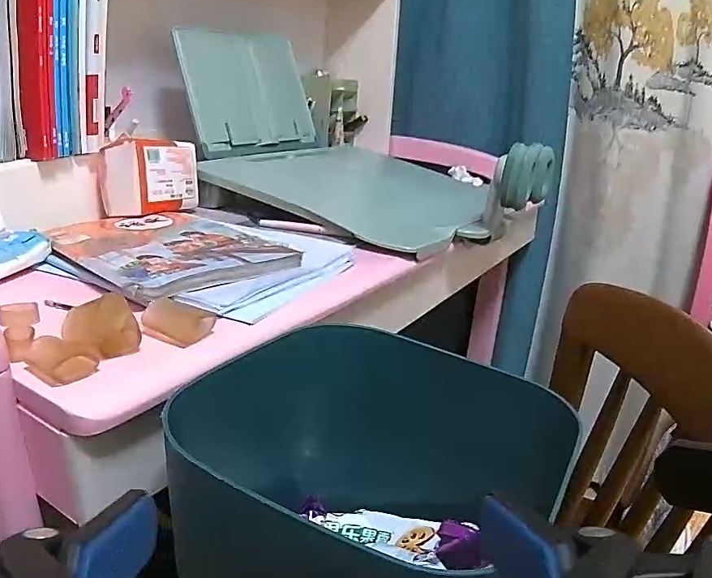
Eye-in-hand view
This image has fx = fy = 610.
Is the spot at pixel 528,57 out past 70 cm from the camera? Yep.
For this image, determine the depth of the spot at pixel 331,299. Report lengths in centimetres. 54.0 cm.
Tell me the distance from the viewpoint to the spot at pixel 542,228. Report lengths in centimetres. 129.8 cm.
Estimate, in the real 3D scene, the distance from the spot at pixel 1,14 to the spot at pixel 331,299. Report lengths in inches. 19.2 in.
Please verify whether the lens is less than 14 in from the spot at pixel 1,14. Nope.
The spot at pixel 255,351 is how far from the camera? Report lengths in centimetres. 41.4 cm.
